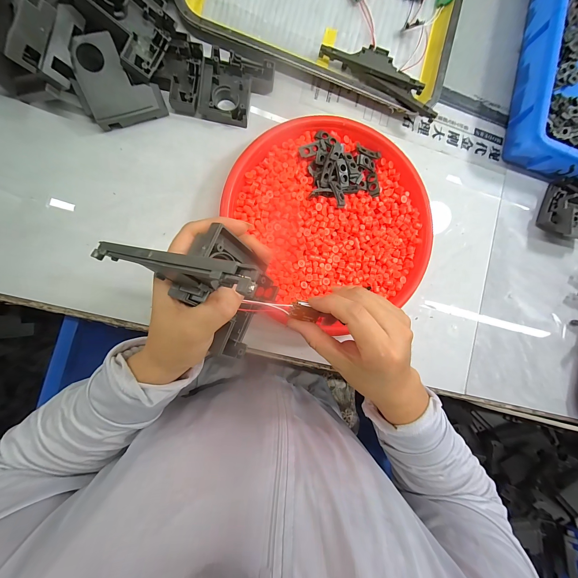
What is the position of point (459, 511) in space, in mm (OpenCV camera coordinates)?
(162, 210, 244)

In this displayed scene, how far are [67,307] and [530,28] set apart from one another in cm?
74.0

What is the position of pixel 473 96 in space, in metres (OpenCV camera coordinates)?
(0.273, -0.285, 0.382)

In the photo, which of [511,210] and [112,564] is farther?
[511,210]

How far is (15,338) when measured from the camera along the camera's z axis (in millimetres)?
518

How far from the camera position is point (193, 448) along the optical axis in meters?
0.194

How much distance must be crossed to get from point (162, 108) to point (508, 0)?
21.30 inches

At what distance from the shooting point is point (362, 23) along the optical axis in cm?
34.6

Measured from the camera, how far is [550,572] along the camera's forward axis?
0.560 metres

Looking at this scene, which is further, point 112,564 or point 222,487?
point 222,487

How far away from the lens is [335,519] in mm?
167

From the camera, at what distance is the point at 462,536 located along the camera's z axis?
21.9cm

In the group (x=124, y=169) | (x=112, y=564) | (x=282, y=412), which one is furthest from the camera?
(x=124, y=169)

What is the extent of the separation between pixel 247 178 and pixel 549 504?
0.857m

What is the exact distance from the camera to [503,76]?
390 mm

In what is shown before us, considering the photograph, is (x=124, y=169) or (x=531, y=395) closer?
(x=124, y=169)

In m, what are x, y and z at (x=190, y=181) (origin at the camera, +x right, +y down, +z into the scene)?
(-0.118, -0.130, 0.311)

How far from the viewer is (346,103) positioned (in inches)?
13.66

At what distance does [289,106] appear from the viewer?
335mm

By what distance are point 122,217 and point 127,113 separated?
4.46 inches

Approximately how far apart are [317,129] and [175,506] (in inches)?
14.71

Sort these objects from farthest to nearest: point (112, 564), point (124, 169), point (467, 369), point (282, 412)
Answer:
point (467, 369), point (124, 169), point (282, 412), point (112, 564)

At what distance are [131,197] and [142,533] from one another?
0.306 metres
